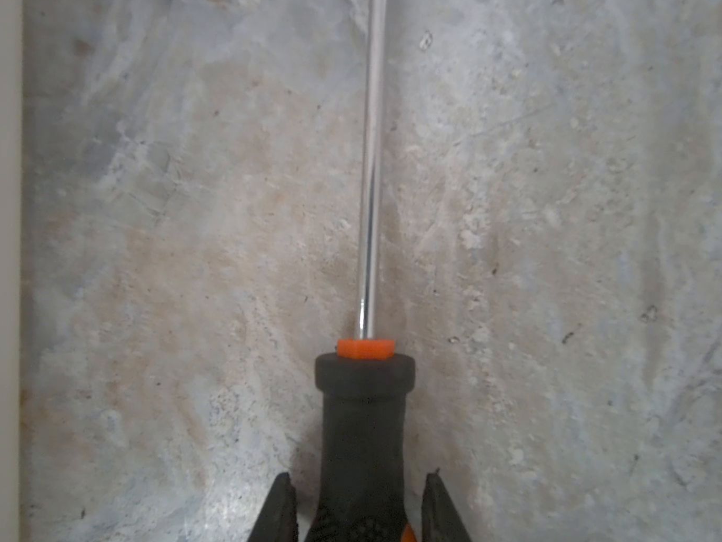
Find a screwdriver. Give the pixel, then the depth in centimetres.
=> column 374, row 174, 9 centimeters
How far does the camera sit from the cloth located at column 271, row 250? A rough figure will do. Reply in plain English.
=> I can't find the cloth in this picture.
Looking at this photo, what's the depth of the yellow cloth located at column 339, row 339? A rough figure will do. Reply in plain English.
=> I can't see the yellow cloth here.
